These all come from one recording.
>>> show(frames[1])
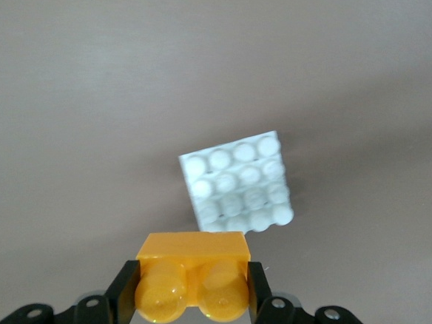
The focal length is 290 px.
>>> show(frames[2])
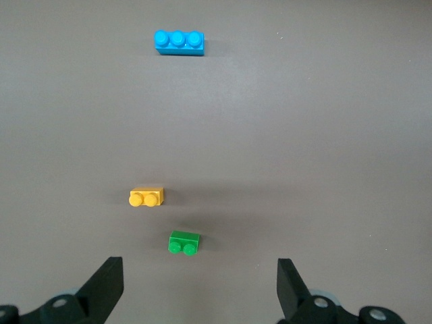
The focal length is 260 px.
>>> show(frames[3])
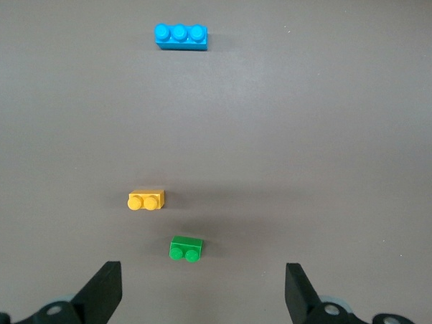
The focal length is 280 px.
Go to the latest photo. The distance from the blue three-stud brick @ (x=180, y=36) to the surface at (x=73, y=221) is 17.3 inches.
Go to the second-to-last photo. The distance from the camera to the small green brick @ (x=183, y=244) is 21.7 inches.
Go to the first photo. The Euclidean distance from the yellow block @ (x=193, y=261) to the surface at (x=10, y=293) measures 15.1 inches.
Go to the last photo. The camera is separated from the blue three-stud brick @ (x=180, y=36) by 19.4 inches.
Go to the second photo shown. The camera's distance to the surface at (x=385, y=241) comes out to 23.7 inches.
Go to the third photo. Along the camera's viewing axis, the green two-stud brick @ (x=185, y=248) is 21.8 inches out.
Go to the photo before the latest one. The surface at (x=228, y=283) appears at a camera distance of 24.3 inches.
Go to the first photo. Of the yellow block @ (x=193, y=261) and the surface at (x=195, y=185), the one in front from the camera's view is the yellow block @ (x=193, y=261).
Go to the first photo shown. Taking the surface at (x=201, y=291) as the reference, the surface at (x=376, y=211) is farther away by 11.3 inches.
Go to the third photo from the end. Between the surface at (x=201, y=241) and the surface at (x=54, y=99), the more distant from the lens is the surface at (x=54, y=99).
